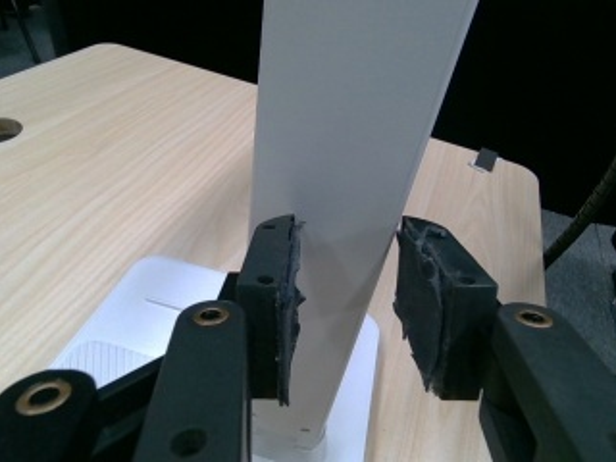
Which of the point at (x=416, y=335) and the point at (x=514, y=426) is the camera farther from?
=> point at (x=416, y=335)
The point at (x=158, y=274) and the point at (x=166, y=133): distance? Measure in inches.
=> 7.5
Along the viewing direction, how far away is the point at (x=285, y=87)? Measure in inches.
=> 3.5
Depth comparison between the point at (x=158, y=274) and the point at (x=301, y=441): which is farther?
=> point at (x=158, y=274)
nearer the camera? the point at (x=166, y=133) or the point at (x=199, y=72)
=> point at (x=166, y=133)
